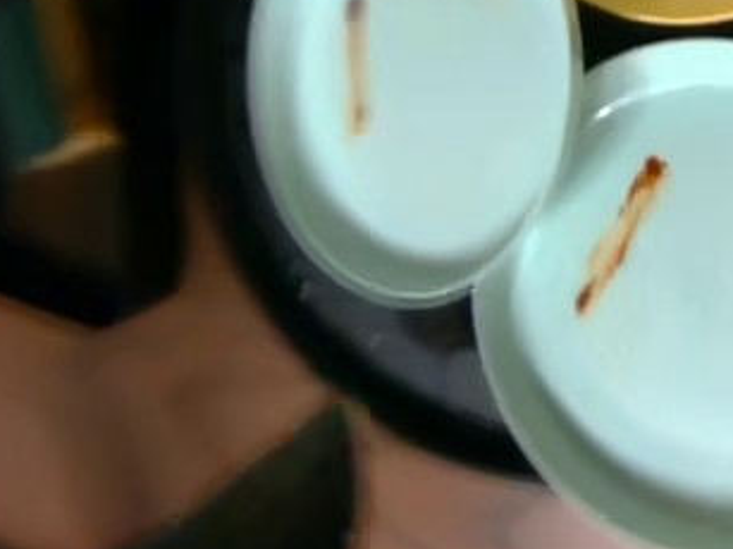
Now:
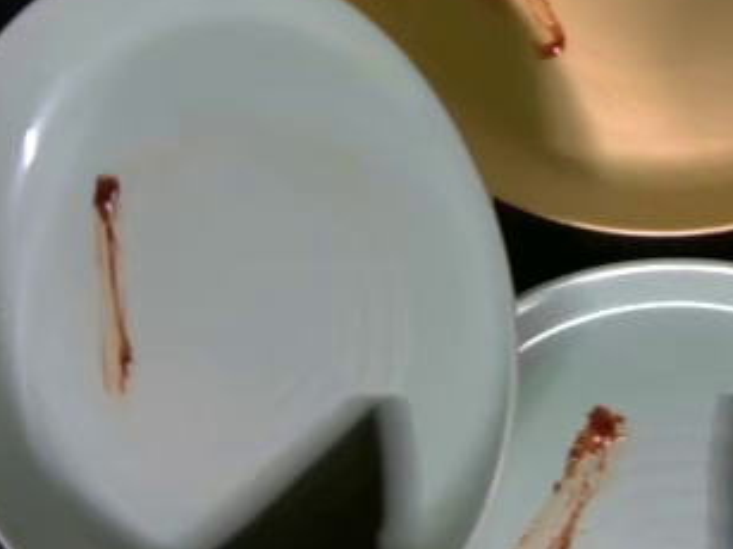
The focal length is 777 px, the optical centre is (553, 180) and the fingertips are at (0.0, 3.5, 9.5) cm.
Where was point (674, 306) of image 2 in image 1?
[705, 84]
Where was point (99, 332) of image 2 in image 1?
[345, 97]
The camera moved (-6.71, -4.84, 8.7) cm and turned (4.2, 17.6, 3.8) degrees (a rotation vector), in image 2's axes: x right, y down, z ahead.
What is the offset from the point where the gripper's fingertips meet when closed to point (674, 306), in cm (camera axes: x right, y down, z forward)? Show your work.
In image 1: (705, 84)
Lens distortion: small
Without the rotation = (705, 84) rotated by (-4.2, -17.6, -3.8) degrees = (459, 141)
Disparity in x = 459 - 674 = -215 px
Pixels from centre = 459 - 553 = -94 px
Depth = (focal length × move right - pixels from centre × move ahead) / disparity = (777 × (-6.71) - (-94) × 8.7) / (-215) = (-5213.67 - (-817.8)) / (-215) = -4395.87 / (-215) = 20.4 cm
Right of the camera = (x - centre x) × depth / focal length = (674 - 553) × 20.4 / 777 = 3.2 cm
Down from the camera = (y - centre y) × depth / focal length = (306 - 180) × 20.4 / 777 = 3.3 cm
Offset = (right, down, depth) - fingertips = (3.2, 3.3, 20.4) - (0.0, 3.5, 9.5) = (3.2, -0.2, 10.9) cm
Between the fingers? no
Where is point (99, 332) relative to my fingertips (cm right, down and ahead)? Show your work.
In image 1: (345, 97)
Lens distortion: small
Without the rotation = (345, 97) rotated by (-4.2, -17.6, -3.8) degrees = (54, 171)
Disparity in y = 171 - 332 = -161 px
Pixels from centre = 171 - 180 = -9 px
Depth = (focal length × move down - pixels from centre × move ahead) / disparity = (777 × (-4.84) - (-9) × 8.7) / (-161) = (-3760.68 - (-78.3)) / (-161) = -3682.38 / (-161) = 22.9 cm
Right of the camera ≈ -13.5 cm
Down from the camera ≈ 4.6 cm
Offset = (right, down, depth) - fingertips = (-13.5, 4.6, 22.9) - (0.0, 3.5, 9.5) = (-13.5, 1.1, 13.4) cm
Between the fingers? no
